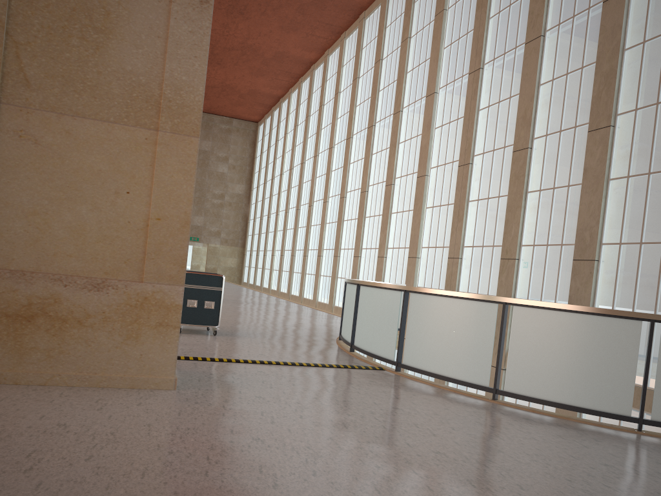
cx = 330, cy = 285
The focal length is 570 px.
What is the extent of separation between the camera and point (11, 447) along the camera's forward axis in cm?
507

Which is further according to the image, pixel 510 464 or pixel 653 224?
pixel 653 224

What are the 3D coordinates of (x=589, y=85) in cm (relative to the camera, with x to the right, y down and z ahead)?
(718, -555, 1587)

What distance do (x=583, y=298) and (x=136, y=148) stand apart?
39.7 feet

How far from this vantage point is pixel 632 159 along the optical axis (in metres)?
14.2

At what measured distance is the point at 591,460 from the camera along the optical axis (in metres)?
6.68

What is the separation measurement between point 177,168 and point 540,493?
5950 mm

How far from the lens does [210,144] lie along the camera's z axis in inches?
2385

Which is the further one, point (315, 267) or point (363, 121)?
point (315, 267)

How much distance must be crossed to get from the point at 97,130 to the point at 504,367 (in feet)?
46.9

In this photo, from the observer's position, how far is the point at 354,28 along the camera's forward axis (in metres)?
35.0

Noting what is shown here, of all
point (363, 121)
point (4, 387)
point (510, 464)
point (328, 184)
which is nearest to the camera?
point (510, 464)

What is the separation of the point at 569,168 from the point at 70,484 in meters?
15.6

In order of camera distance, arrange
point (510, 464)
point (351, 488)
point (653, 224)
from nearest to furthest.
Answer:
point (351, 488) < point (510, 464) < point (653, 224)

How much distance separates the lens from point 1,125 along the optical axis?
716 centimetres

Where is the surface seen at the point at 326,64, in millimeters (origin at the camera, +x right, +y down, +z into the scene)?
(-291, -15291, 39620)

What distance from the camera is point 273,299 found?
3335cm

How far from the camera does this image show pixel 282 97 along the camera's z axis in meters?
51.9

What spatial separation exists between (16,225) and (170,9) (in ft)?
11.5

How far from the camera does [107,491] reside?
4370 mm

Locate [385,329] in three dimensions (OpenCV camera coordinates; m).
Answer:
(1.17, 0.94, 12.12)

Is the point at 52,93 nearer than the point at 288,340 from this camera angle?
Yes

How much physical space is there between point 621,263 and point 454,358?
662 cm
